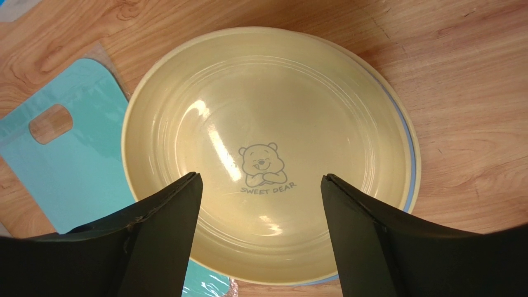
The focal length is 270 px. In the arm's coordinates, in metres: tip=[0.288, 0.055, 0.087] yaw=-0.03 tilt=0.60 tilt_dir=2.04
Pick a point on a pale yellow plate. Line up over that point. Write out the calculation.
Pale yellow plate: pixel (266, 111)
Going straight down, the gripper lands at: (285, 143)
Error right in the image ≈ -0.014 m
Error up in the image ≈ 0.025 m
Image right, in the arm's axes = (cos(yaw), sin(yaw)) = (cos(-0.03), sin(-0.03)) = (1.000, -0.030)
Image up, in the arm's axes = (-sin(yaw), cos(yaw)) = (0.030, 1.000)
Move = error right × image right + error up × image up = -0.014 × (1.000, -0.030) + 0.025 × (0.030, 1.000) = (-0.013, 0.025) m
Target = tip + move = (0.288, 0.055) + (-0.013, 0.025) = (0.275, 0.080) m
Distance to move = √((-0.013)² + 0.025²) = 0.028 m
Lined up before the move (within 0.02 m)? 0.028 ≥ 0.02, so no
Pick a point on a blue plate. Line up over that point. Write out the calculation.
Blue plate: pixel (411, 148)
Going straight down, the gripper lands at: (285, 143)
Error right in the image ≈ 0.083 m
Error up in the image ≈ 0.010 m
Image right, in the arm's axes = (cos(yaw), sin(yaw)) = (cos(-0.03), sin(-0.03)) = (1.000, -0.030)
Image up, in the arm's axes = (-sin(yaw), cos(yaw)) = (0.030, 1.000)
Move = error right × image right + error up × image up = 0.083 × (1.000, -0.030) + 0.010 × (0.030, 1.000) = (0.083, 0.008) m
Target = tip + move = (0.288, 0.055) + (0.083, 0.008) = (0.371, 0.063) m
Distance to move = √(0.083² + 0.008²) = 0.083 m
Lined up before the move (within 0.02 m)? 0.083 ≥ 0.02, so no
